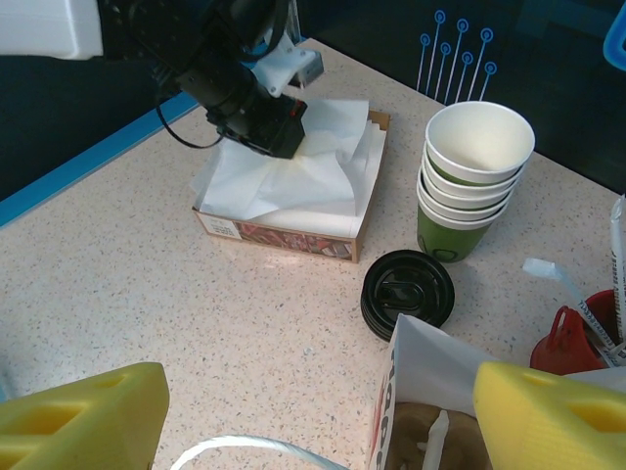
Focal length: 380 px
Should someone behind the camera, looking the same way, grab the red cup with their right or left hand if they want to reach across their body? left
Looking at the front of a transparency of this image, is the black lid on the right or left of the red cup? left
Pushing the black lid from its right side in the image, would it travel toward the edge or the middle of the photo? the middle
